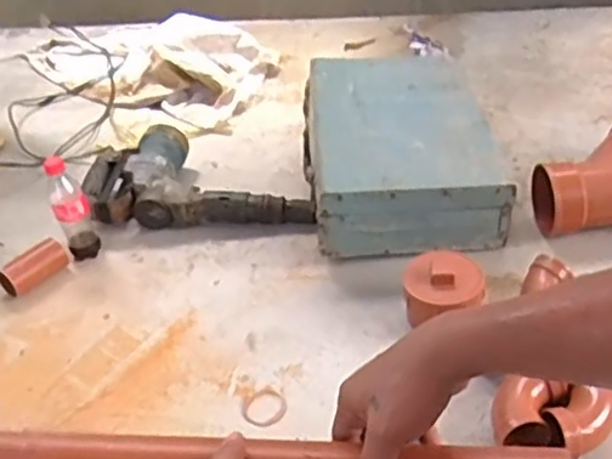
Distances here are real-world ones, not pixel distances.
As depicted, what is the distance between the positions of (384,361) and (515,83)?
3.701 ft

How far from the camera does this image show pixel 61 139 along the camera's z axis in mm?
1578

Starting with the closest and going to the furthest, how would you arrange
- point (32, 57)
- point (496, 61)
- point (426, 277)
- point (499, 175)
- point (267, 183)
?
point (426, 277)
point (499, 175)
point (267, 183)
point (496, 61)
point (32, 57)

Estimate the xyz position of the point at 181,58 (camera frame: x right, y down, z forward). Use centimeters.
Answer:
(-27.1, -37.1, 162.3)

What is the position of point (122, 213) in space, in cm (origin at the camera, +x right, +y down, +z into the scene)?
(-31.2, -2.7, 125.9)

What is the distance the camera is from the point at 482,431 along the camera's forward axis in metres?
0.86

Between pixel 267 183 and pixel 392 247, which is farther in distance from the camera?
pixel 267 183

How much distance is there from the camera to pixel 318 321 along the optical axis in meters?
1.06

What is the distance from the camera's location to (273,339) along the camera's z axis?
1046mm

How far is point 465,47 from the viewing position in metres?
1.66

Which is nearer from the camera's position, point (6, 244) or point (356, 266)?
point (356, 266)

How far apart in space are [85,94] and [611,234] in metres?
1.20

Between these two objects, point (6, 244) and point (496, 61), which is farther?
point (496, 61)

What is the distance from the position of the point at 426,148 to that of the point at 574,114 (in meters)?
0.38

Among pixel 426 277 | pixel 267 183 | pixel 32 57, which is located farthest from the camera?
pixel 32 57

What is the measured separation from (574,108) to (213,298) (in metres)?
0.76

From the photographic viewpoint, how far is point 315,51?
1788mm

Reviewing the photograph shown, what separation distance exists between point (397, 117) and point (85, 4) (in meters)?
1.35

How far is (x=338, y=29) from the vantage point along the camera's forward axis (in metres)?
1.81

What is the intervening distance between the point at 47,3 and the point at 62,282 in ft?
4.42

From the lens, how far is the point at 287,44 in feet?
5.89

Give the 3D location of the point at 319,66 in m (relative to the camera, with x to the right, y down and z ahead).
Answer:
(0.027, -0.308, 1.405)

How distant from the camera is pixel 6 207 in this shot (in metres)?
1.38
